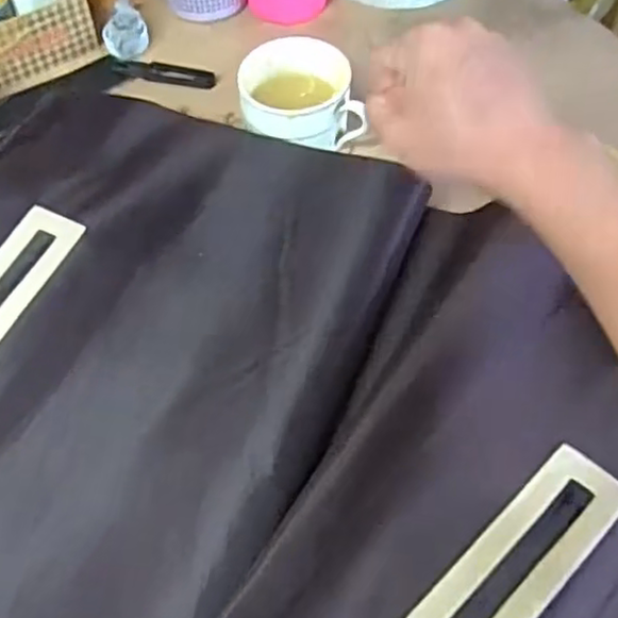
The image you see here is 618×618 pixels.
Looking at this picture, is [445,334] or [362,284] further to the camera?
[362,284]

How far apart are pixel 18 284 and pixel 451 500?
0.285 m

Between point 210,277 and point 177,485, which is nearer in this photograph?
point 177,485

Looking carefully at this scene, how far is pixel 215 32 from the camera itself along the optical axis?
2.150 feet

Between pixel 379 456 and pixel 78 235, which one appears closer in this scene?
pixel 379 456

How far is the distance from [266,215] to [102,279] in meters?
0.121

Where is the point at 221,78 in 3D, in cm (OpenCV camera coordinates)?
(-7.8, -20.6, 60.6)

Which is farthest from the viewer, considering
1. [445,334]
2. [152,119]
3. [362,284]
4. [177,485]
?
[152,119]

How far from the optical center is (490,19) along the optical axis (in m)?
0.636

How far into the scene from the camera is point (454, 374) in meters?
0.424

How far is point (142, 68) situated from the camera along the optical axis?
0.627 metres

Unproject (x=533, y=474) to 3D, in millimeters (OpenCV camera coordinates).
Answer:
(123, 90, 411)

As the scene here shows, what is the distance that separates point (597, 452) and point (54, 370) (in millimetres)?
314

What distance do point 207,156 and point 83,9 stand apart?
22.2 centimetres

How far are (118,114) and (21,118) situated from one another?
3.40 inches

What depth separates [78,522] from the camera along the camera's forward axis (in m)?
0.376

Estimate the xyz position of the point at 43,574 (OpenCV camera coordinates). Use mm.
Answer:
(-138, 137, 365)

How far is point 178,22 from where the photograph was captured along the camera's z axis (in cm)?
67.5

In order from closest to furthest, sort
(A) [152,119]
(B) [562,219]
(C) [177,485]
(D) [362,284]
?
(B) [562,219], (C) [177,485], (D) [362,284], (A) [152,119]

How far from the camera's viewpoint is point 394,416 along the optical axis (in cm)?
39.5

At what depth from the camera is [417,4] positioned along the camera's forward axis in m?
0.662

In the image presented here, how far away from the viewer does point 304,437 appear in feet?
1.330

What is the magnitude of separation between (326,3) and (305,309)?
14.88 inches
